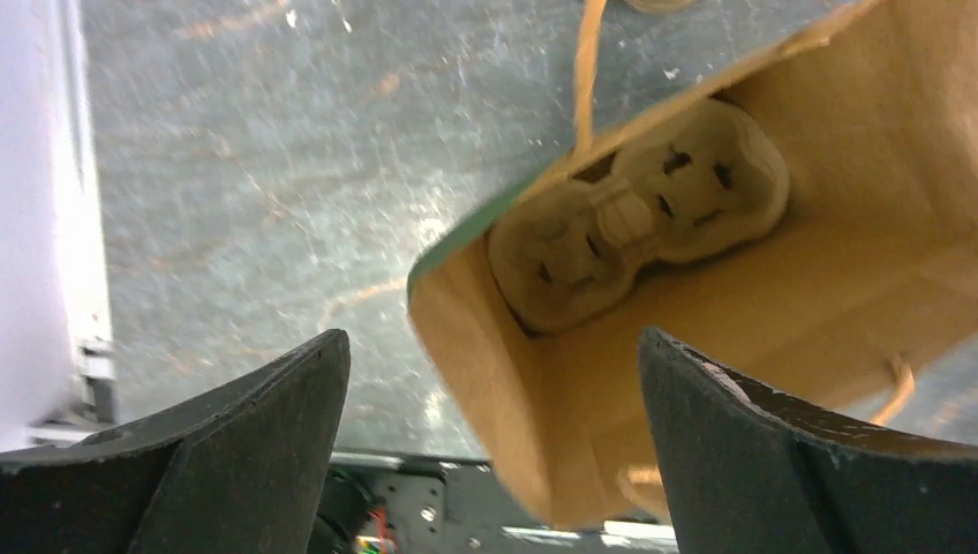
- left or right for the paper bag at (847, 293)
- right
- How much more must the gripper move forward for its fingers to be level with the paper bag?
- around 0.064m
